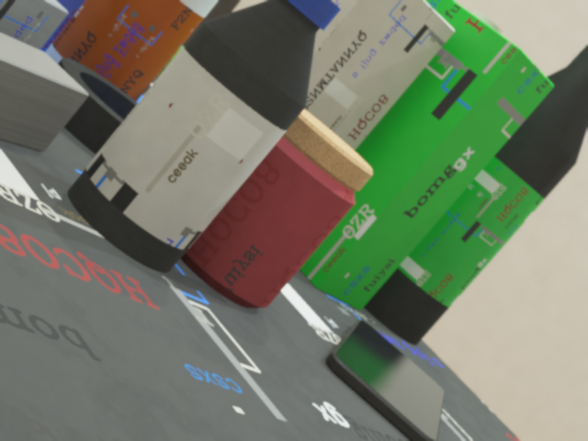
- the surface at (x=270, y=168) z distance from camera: 59cm
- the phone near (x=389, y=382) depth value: 68cm
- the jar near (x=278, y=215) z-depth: 59cm
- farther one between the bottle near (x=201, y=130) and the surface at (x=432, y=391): the surface at (x=432, y=391)
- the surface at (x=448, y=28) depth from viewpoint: 79cm
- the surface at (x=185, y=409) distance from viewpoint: 43cm
